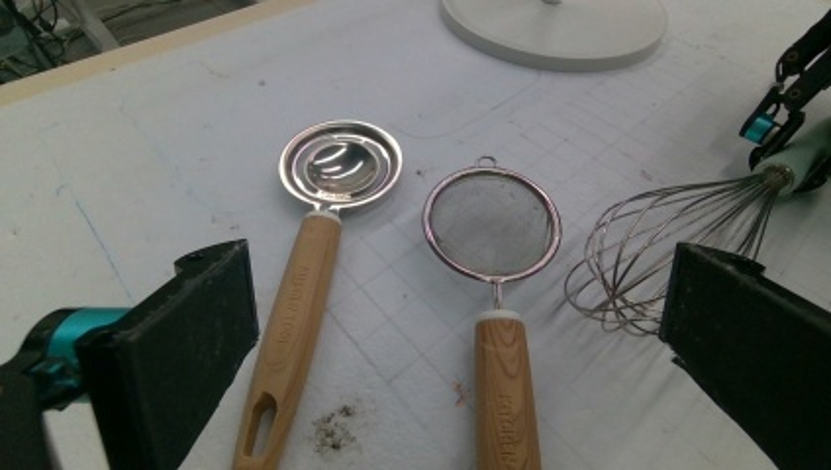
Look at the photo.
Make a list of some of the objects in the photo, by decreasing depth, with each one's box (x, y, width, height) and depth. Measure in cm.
round white base: [441, 0, 225, 72], 35.8 cm
mesh strainer: [423, 157, 138, 313], 24.4 cm

